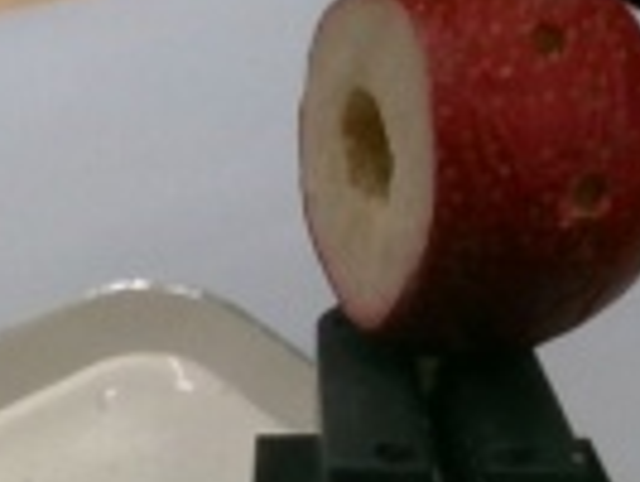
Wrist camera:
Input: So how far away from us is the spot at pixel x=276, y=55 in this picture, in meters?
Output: 0.451 meters
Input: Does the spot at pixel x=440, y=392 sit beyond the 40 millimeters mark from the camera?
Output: Yes
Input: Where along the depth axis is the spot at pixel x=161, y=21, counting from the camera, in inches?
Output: 18.6 inches
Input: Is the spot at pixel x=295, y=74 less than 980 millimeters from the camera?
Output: Yes
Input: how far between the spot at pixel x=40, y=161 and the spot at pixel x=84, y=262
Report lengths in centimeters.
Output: 6.6 centimeters
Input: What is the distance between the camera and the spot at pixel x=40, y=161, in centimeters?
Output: 36.1 centimeters
